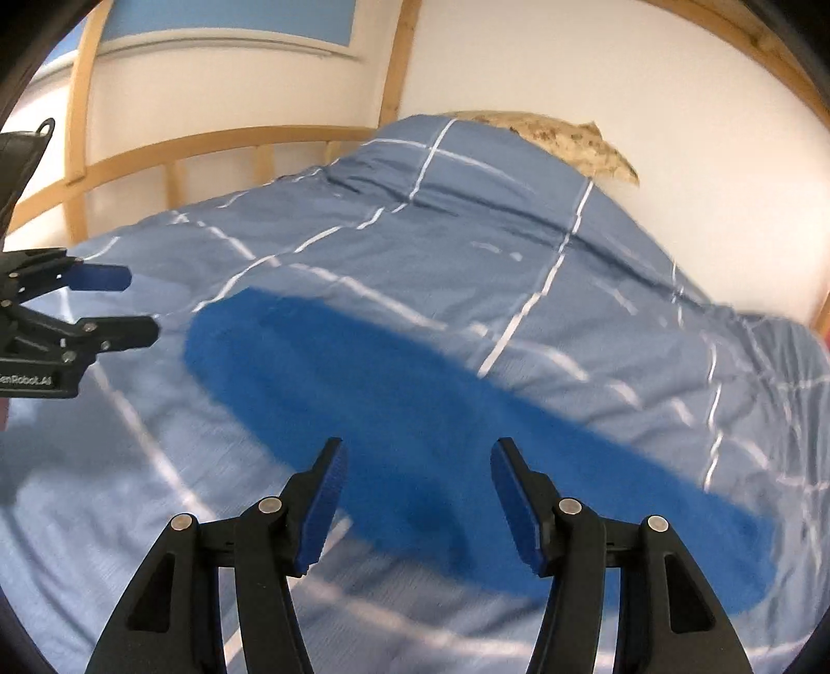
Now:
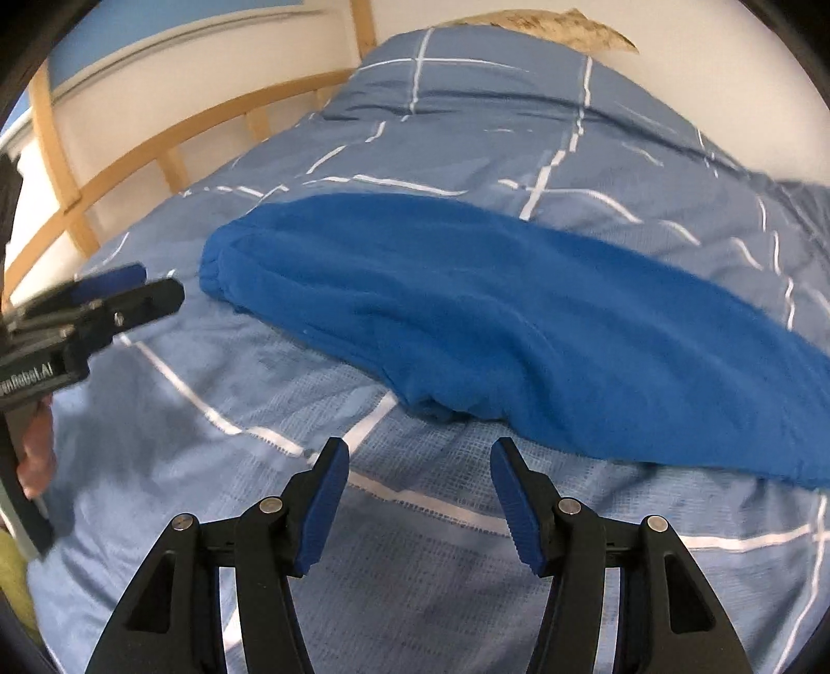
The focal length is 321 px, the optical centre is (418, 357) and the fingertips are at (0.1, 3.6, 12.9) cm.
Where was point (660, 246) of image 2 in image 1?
[598, 409]
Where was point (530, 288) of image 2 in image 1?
[472, 452]
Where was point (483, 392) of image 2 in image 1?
[421, 541]
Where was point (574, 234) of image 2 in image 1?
[523, 397]
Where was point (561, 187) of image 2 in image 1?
[524, 340]
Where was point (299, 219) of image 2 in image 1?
[283, 320]
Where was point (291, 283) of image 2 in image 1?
[268, 401]
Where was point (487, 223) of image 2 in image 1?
[450, 376]
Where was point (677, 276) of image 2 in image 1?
[599, 445]
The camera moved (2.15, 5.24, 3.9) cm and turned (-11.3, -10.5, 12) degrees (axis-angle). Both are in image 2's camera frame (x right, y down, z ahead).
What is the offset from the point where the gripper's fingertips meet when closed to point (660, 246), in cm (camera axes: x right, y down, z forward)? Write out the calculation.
In image 1: (598, 409)
Lens distortion: too large to triangulate
Estimated depth ≈ 20.6 cm
Right of the camera ≈ 20.9 cm
Down from the camera ≈ -9.6 cm
From the fingertips = (right, down, depth) - fingertips = (20.9, -9.6, 20.6) - (0.1, 3.6, 12.9) = (20.8, -13.2, 7.7) cm
Between the fingers? no
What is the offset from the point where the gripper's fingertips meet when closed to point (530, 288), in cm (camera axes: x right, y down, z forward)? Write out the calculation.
In image 1: (472, 452)
Lens distortion: too large to triangulate
Estimated depth ≈ 18.0 cm
Right of the camera ≈ 6.6 cm
Down from the camera ≈ -4.1 cm
From the fingertips = (right, down, depth) - fingertips = (6.6, -4.1, 18.0) - (0.1, 3.6, 12.9) = (6.5, -7.7, 5.1) cm
Between the fingers? no
